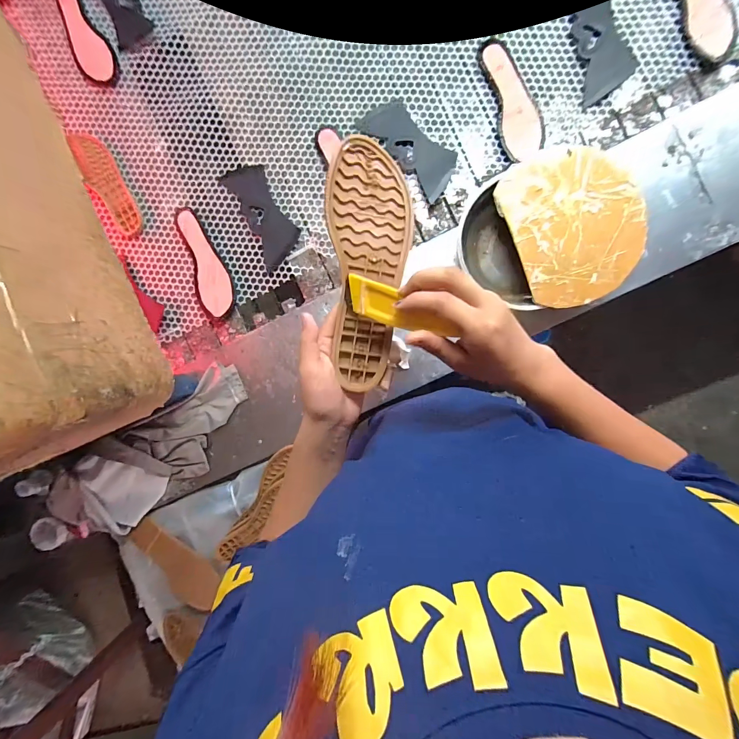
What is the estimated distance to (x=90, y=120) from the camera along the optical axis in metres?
0.699

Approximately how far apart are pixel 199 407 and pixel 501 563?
0.643 metres

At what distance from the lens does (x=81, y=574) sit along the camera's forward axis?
0.892 m

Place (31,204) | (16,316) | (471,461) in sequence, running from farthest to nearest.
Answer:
1. (31,204)
2. (16,316)
3. (471,461)

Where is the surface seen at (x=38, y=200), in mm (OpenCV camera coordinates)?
(-448, -229, 464)

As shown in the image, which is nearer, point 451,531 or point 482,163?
point 451,531

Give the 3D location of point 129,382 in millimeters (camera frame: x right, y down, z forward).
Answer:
(-346, 18, 493)

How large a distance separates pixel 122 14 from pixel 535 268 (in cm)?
95.0

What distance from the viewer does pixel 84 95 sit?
0.698 m

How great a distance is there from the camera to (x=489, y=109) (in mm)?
634

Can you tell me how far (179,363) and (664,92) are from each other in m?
1.041

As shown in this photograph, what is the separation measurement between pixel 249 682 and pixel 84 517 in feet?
2.349

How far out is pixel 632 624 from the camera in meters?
0.158

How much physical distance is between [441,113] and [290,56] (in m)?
0.313

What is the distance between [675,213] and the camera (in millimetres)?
585

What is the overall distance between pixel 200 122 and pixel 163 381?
21.21 inches

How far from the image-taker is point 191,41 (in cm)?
68.9

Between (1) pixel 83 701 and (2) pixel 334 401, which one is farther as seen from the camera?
(1) pixel 83 701

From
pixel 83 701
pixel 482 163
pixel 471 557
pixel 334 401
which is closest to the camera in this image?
pixel 471 557

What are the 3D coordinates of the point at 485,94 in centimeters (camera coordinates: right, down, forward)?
(21.4, -50.8, 63.3)

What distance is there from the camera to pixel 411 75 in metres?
0.643

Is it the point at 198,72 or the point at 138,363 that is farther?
the point at 198,72

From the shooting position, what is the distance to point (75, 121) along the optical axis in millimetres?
692
